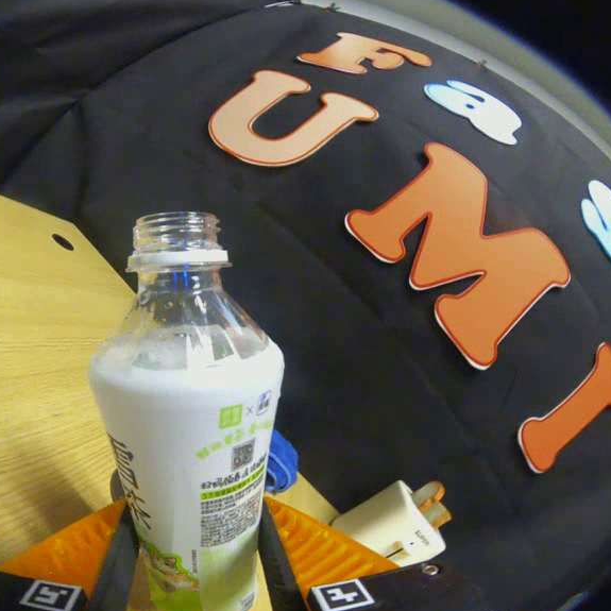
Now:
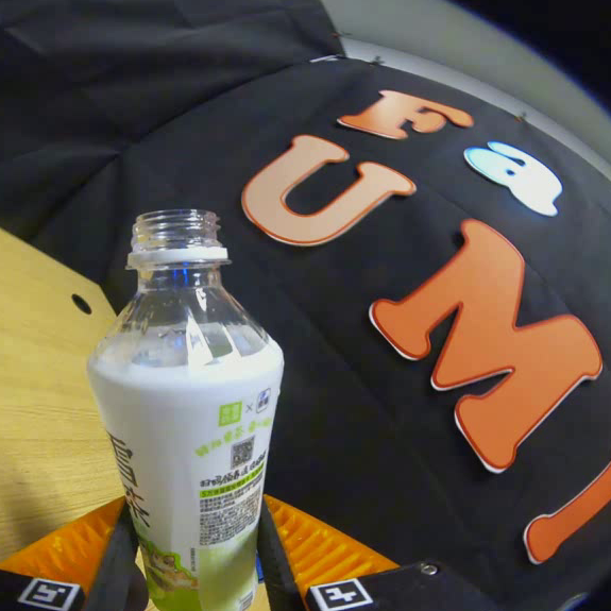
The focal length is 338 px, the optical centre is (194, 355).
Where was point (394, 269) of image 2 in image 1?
[364, 183]
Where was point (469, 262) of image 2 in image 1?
[435, 179]
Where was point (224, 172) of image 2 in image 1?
[188, 107]
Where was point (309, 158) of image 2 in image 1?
[272, 90]
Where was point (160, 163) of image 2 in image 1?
[122, 102]
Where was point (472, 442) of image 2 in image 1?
[454, 339]
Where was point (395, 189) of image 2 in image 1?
[359, 116]
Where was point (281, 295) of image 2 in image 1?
[258, 213]
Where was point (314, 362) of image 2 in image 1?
[298, 275]
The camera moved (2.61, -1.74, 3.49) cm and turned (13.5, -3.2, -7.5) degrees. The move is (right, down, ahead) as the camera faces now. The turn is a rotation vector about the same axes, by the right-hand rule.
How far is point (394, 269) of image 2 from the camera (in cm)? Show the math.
Same point in image 1: (364, 183)
Lens distortion: too large to triangulate
Estimated depth ≈ 45.5 cm
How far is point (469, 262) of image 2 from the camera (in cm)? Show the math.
Same point in image 1: (435, 179)
Lens distortion: too large to triangulate
Estimated depth ≈ 39.0 cm
